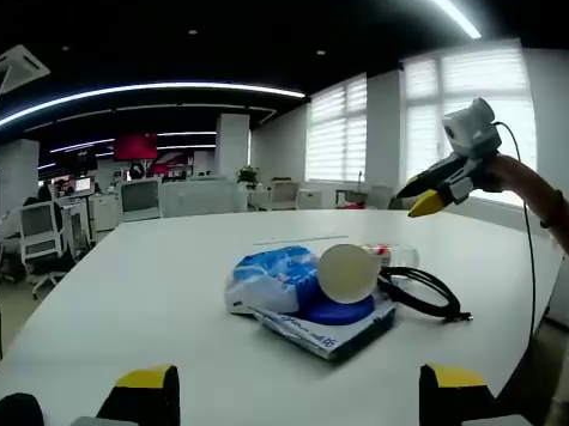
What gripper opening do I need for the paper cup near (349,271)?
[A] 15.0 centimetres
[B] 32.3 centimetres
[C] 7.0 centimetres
[C]
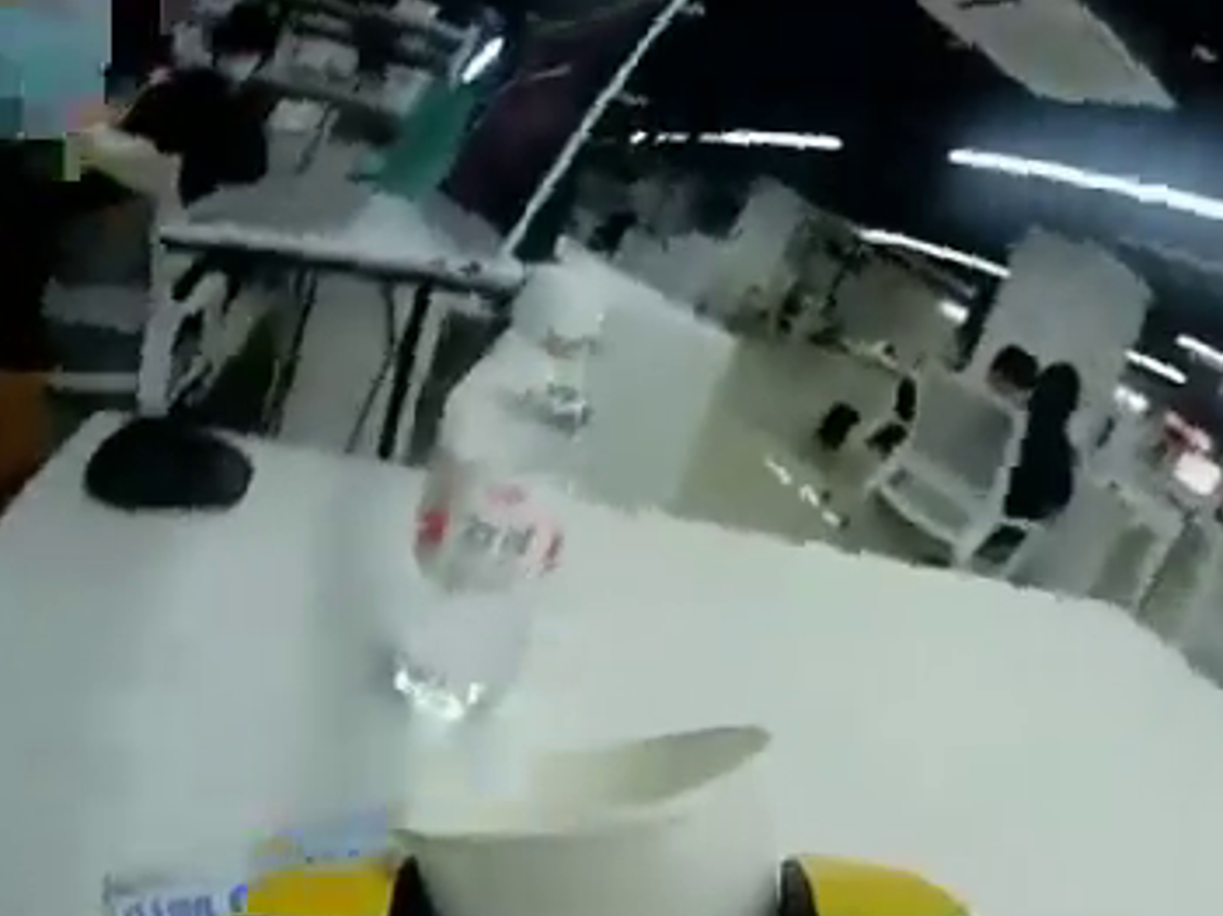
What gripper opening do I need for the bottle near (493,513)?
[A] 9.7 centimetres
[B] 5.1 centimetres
[B]
